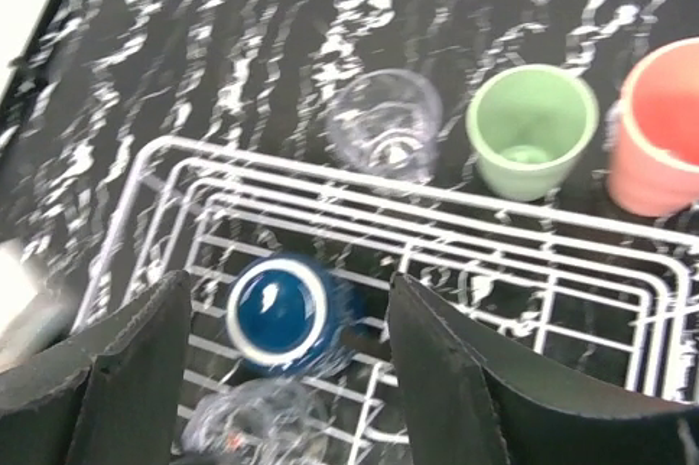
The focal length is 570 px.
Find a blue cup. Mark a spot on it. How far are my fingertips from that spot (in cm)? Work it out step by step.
Where the fingertips would meet: at (284, 288), depth ≈ 14.9 cm
Blue cup: at (288, 309), depth ≈ 38.7 cm
Forward = object depth - fingertip depth = 38.7 - 14.9 = 23.8 cm
Right of the fingertips ≈ -0.1 cm
Down from the fingertips ≈ 4.6 cm
Straight-line distance = √(forward² + right² + down²) = √(23.8² + (-0.1)² + 4.6²) = 24.2 cm
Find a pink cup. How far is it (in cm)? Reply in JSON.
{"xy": [682, 139], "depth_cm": 40.5}
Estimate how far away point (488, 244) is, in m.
0.46
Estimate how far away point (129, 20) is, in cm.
67.2
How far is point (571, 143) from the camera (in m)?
0.41
